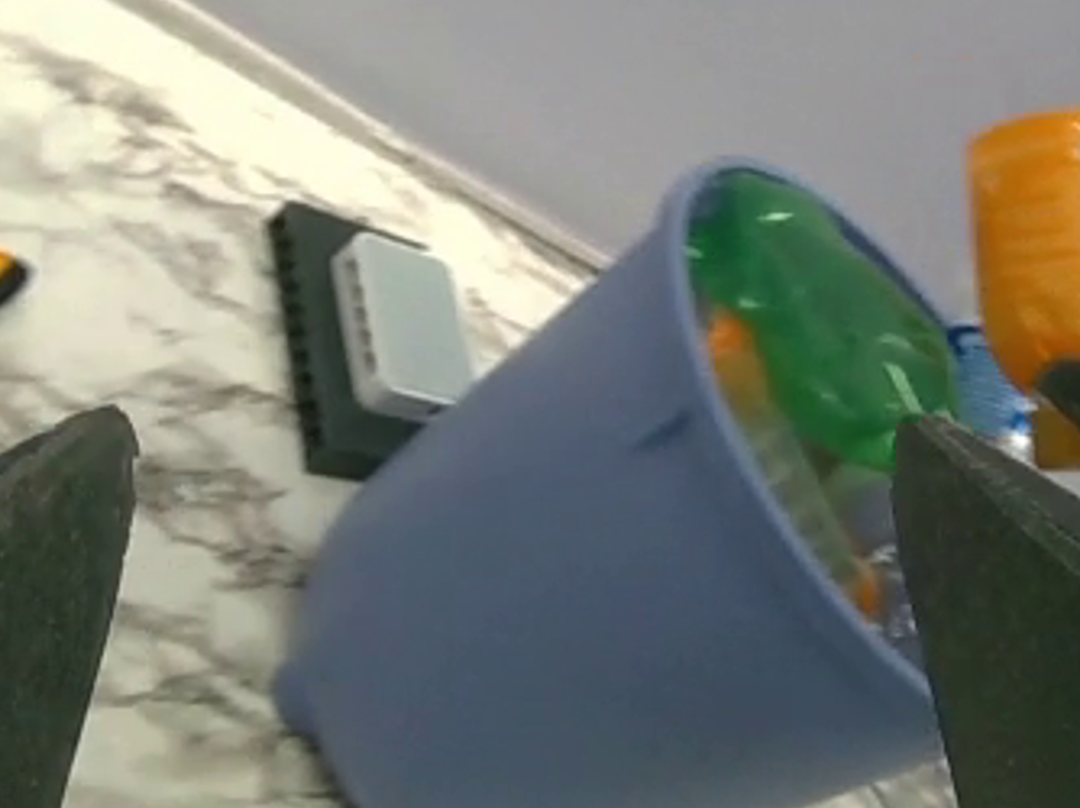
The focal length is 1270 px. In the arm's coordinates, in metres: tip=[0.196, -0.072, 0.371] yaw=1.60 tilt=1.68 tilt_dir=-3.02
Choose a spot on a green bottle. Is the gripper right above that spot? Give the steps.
Green bottle: pixel (858, 357)
Spot straight below the gripper: below the picture
Error right in the picture ~ 0.206 m
Error up in the picture ~ 0.204 m
Picture right, in the arm's axes = (cos(yaw), sin(yaw)) = (cos(1.60), sin(1.60)) = (-0.029, 1.000)
Picture up, in the arm's axes = (-sin(yaw), cos(yaw)) = (-1.000, -0.029)
Move = error right * picture right + error up * picture up = 0.206 * (-0.029, 1.000) + 0.204 * (-1.000, -0.029) = (-0.210, 0.200) m
Target = tip + move = (0.196, -0.072) + (-0.210, 0.200) = (-0.014, 0.128) m
Length of the move = sqrt((-0.210)**2 + 0.200**2) = 0.290 m
Lined up (within 0.02 m)? 0.290 >= 0.02, so no
